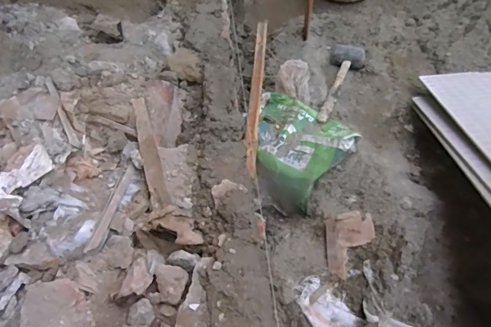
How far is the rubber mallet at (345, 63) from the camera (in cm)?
108.8
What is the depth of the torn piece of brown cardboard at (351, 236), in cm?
83.8
